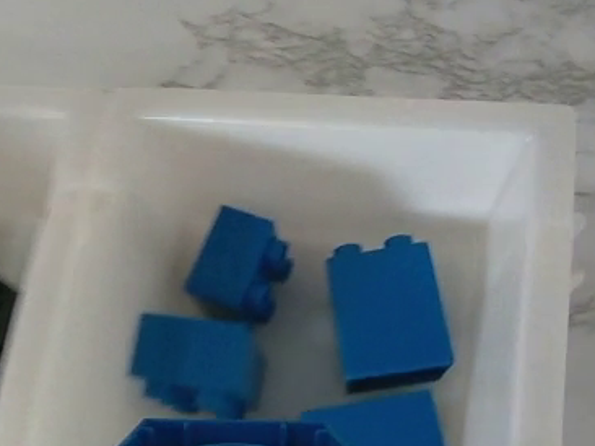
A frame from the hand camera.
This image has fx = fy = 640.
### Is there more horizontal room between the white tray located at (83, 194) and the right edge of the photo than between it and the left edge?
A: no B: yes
B: yes

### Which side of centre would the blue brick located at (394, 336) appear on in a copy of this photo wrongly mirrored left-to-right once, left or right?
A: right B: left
B: left

